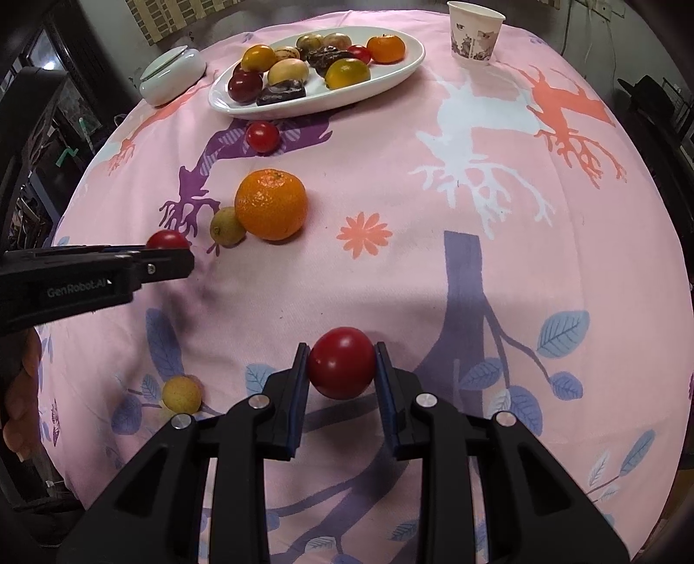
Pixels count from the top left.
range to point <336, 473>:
118mm
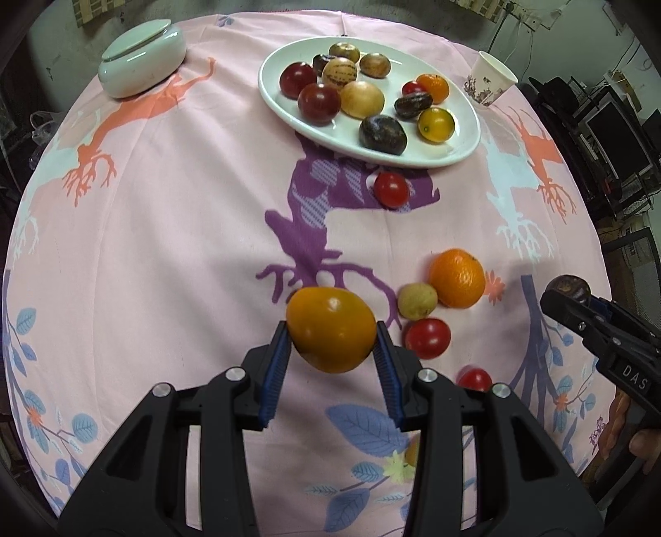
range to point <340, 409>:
155mm
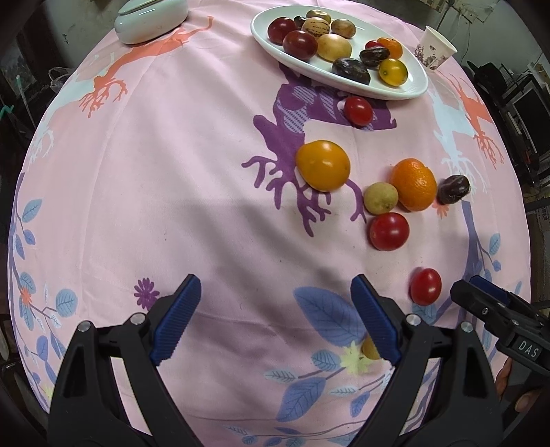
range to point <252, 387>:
122mm
